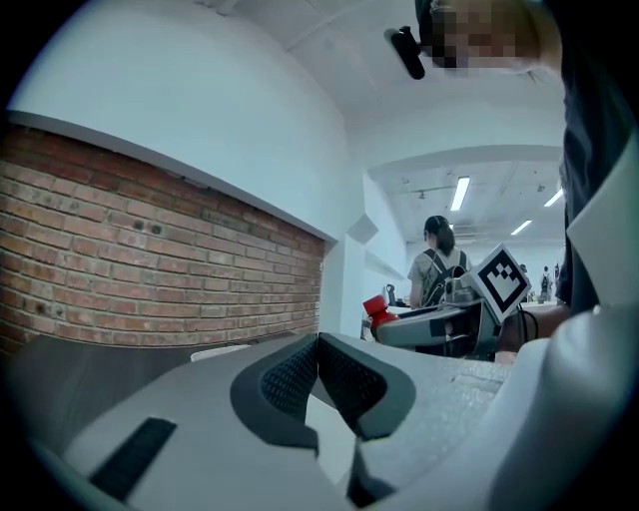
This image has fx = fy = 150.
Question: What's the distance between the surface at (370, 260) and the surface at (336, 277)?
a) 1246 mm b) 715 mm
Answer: a

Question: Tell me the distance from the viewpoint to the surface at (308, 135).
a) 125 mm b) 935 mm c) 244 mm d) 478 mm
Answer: b

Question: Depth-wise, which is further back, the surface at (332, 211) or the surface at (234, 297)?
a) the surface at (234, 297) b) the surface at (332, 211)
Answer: b

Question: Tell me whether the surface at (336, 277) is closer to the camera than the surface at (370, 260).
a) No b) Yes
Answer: b

